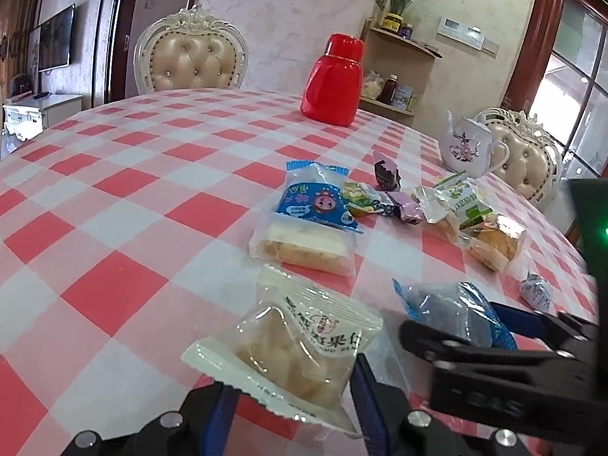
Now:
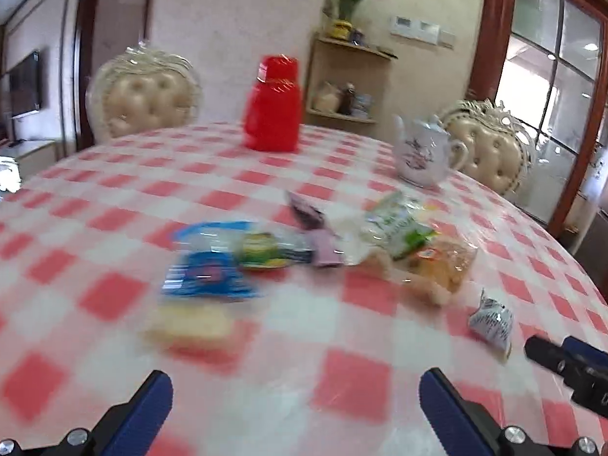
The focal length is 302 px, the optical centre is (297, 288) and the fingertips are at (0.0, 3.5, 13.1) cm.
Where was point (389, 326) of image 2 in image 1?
[462, 278]
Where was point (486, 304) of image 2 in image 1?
[531, 278]
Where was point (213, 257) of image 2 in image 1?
[326, 188]
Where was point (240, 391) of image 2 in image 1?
[360, 307]
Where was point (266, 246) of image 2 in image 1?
[359, 193]
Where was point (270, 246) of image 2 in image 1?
[362, 194]
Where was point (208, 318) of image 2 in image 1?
[327, 239]
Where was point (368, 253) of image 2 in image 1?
[445, 215]
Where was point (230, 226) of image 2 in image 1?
[330, 168]
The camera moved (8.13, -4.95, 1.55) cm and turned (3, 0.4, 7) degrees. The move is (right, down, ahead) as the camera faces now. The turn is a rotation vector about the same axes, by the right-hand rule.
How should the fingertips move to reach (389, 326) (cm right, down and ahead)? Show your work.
Same point in image 1: (462, 278)
Lens distortion: too large to triangulate
Depth ≈ 25.9 cm
Right of the camera ≈ 8.3 cm
Down from the camera ≈ 3.4 cm
From the fingertips = (right, down, depth) - fingertips = (8.3, 3.4, 25.9) - (0.0, 3.5, 13.1) = (8.3, -0.1, 12.8) cm
Is that point where the fingertips would close? no
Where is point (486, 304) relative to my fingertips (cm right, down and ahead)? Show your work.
Same point in image 1: (531, 278)
Lens distortion: too large to triangulate
Depth ≈ 26.8 cm
Right of the camera ≈ 19.7 cm
Down from the camera ≈ 1.7 cm
From the fingertips = (right, down, depth) - fingertips = (19.7, 1.7, 26.8) - (0.0, 3.5, 13.1) = (19.7, -1.8, 13.7) cm
Is that point where the fingertips would close? no
